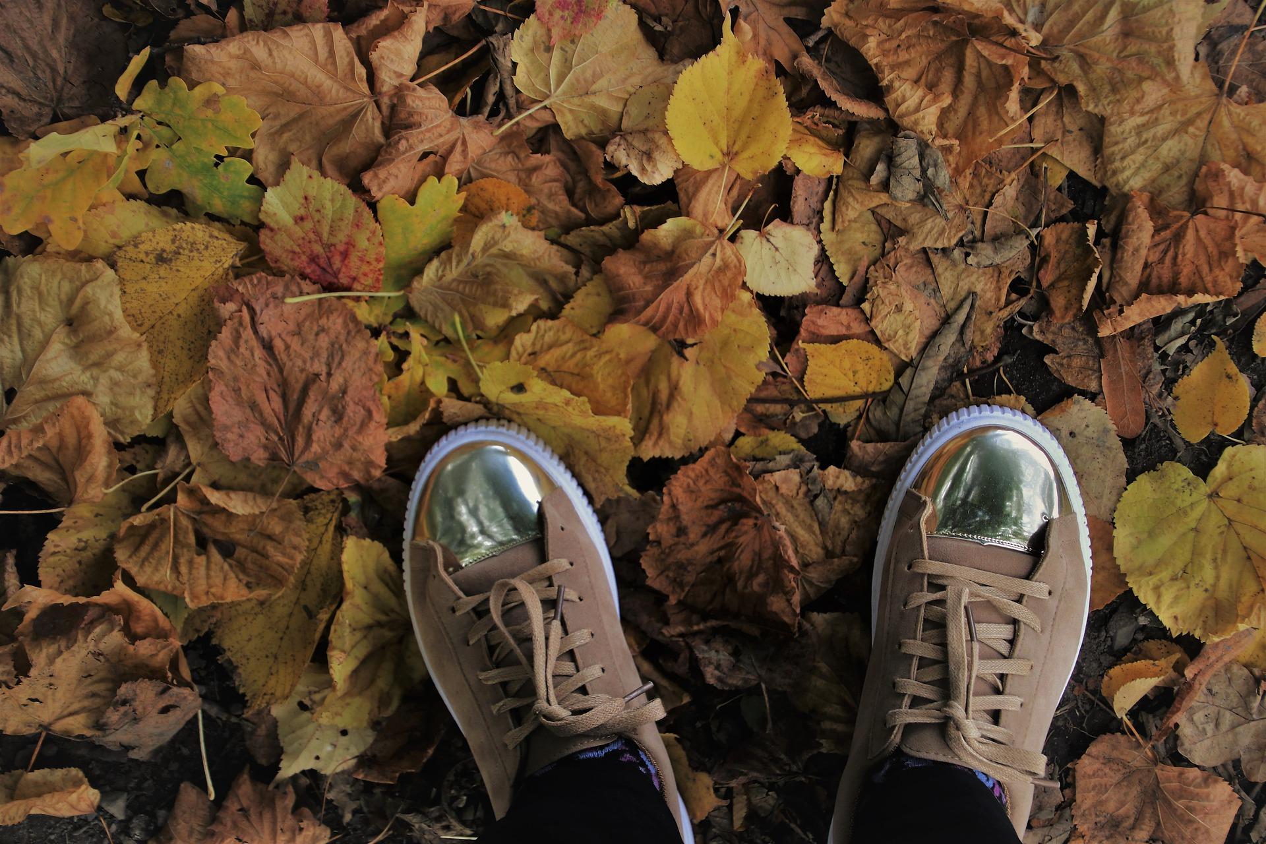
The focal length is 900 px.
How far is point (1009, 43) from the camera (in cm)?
41.4
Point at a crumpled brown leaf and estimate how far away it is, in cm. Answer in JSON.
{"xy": [297, 382], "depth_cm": 41.6}
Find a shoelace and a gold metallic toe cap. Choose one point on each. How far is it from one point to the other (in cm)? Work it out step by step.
Shoelace: at (968, 666), depth ≈ 43.4 cm
Gold metallic toe cap: at (993, 487), depth ≈ 44.9 cm
Offset in the image plane ≈ 8.7 cm
Depth offset = 44.9 − 43.4 = 1.5 cm
Total distance = √(offset in the image plane² + depth offset²) = √(8.7² + 1.5²) = 8.8 cm
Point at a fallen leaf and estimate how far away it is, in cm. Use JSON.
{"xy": [287, 611], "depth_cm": 44.5}
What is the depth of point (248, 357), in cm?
41.1
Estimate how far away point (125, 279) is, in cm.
41.8
